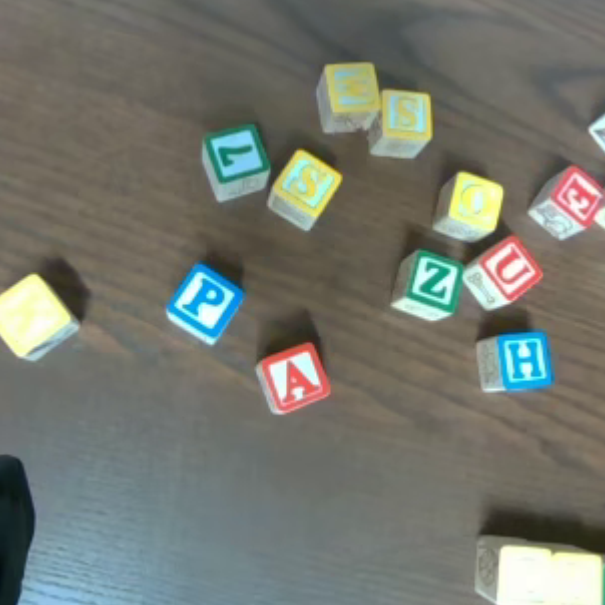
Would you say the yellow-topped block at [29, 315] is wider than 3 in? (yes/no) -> No
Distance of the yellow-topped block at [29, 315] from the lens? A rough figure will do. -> 12 in
